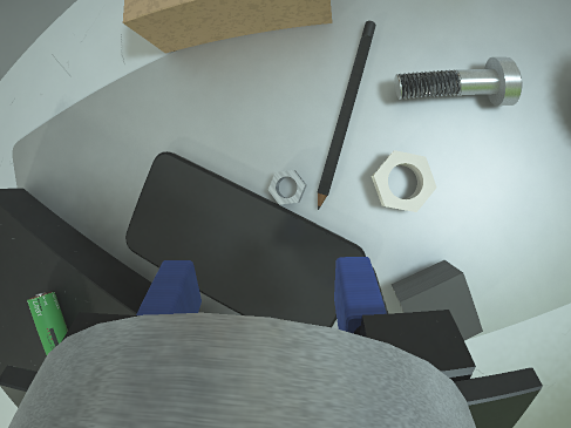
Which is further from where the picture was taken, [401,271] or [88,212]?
[88,212]

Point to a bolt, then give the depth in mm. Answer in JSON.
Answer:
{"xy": [466, 82], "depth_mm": 175}

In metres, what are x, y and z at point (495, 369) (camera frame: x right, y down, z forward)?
(0.148, 0.108, 0.203)

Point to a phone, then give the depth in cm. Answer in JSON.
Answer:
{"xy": [237, 243], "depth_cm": 21.7}

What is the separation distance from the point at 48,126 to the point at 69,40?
0.076 meters

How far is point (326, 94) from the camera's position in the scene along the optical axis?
21.1 centimetres

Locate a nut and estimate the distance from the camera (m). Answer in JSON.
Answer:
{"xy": [279, 179], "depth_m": 0.211}

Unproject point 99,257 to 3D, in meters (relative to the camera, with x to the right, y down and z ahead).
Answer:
(-0.133, 0.029, 0.228)

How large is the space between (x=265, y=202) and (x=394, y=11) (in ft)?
0.497

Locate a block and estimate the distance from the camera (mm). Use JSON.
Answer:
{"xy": [440, 294], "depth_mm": 171}

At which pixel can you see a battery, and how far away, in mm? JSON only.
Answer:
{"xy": [48, 319], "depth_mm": 185}

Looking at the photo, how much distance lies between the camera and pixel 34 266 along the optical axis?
20.4 cm

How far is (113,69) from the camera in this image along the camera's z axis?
0.774 ft

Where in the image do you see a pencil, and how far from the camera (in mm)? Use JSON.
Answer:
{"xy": [345, 113], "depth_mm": 203}

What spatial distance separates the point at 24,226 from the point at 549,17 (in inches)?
15.87

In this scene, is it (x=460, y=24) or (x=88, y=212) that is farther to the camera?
(x=88, y=212)

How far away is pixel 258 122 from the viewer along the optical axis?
0.718 ft

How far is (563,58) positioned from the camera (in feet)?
0.594

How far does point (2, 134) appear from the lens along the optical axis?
26.0 centimetres

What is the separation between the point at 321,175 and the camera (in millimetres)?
214

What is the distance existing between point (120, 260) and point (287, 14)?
0.663 ft

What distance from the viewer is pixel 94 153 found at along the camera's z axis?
240mm
